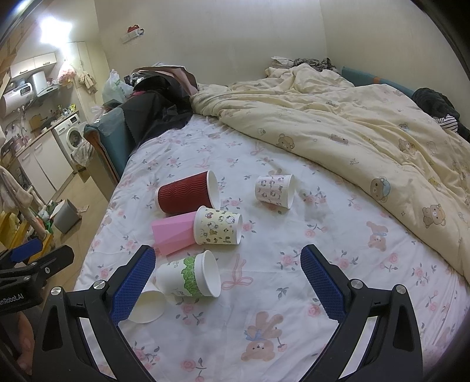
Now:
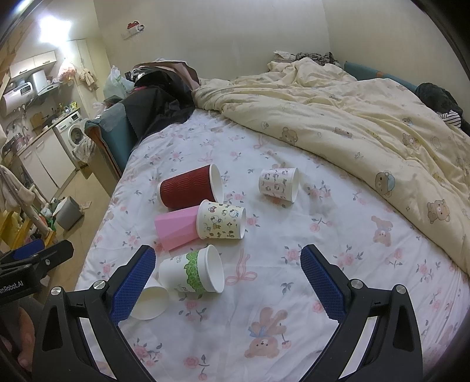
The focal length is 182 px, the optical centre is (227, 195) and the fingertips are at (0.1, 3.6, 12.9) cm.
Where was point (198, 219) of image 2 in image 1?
[195, 225]
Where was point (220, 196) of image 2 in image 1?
[216, 202]
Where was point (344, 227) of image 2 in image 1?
[339, 232]
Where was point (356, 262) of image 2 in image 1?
[351, 266]
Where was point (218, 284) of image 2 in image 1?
[215, 289]
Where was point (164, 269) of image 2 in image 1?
[161, 273]
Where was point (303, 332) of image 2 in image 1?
[298, 335]
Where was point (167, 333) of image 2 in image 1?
[164, 337]
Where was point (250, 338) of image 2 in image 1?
[246, 342]
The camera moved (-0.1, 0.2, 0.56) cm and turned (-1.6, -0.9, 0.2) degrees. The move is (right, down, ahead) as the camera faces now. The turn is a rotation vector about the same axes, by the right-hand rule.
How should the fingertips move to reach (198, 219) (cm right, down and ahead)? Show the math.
Same point in image 1: (195, 225)
Lens distortion: small
With the camera's turn undone = (195, 225) rotated by (1.6, 0.9, -0.2) degrees = (198, 220)
Disparity in y = 220 - 219 = 1 px, too small to triangulate
Depth by eye ≈ 28.7 cm
Right of the camera = (x - centre x) × depth / focal length = (198 - 227) × 28.7 / 182 = -4.6 cm
Down from the camera = (y - centre y) × depth / focal length = (219 - 195) × 28.7 / 182 = 3.8 cm
From the fingertips = (right, down, depth) - fingertips = (-4.6, 3.8, 28.7) - (0.1, 3.6, 12.9) = (-4.7, 0.2, 15.8) cm
Between the fingers? no
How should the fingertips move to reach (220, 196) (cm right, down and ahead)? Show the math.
Same point in image 1: (216, 202)
Lens distortion: small
With the camera's turn undone = (216, 202) rotated by (1.6, 0.9, -0.2) degrees = (219, 197)
Disparity in x = 219 - 220 = -1 px, too small to triangulate
Depth by eye ≈ 37.2 cm
Right of the camera ≈ -1.6 cm
Down from the camera ≈ 0.2 cm
From the fingertips = (right, down, depth) - fingertips = (-1.6, 0.2, 37.2) - (0.1, 3.6, 12.9) = (-1.7, -3.4, 24.3) cm
Between the fingers? no
